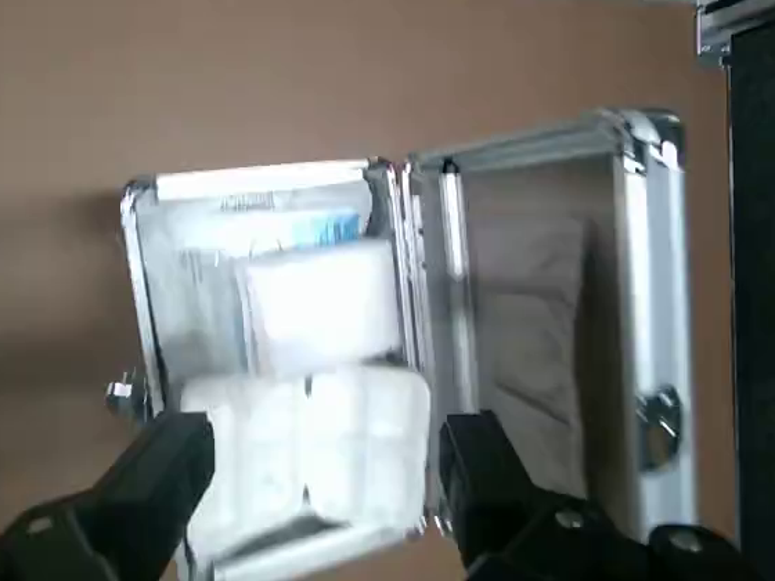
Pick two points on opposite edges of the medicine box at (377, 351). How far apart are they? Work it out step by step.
Physical size ≈ 26.5 cm
Edges: (143, 379), (689, 316)
Size in the image = √((689 − 143)² + (379 − 316)²) = 550 px
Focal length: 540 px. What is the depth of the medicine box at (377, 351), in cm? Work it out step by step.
Depth = focal length × physical size / size in the image = 540 × 26.5 / 550 = 26.0 cm
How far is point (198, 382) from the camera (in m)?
0.324
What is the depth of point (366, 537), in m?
0.346
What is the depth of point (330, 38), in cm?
44.0
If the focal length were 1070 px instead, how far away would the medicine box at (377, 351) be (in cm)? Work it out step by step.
Depth = focal length × physical size / size in the image = 1070 × 26.5 / 550 = 51.6 cm
